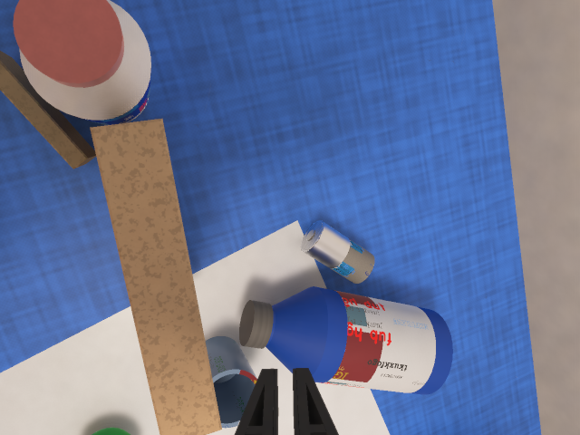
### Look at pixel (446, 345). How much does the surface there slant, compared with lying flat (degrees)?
31

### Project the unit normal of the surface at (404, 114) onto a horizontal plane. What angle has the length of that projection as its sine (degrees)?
0

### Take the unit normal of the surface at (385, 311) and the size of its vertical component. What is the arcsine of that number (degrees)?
25

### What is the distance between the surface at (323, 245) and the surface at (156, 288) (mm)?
174

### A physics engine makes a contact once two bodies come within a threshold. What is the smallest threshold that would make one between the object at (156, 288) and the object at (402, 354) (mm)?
38

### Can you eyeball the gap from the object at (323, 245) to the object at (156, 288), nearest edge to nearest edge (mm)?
83

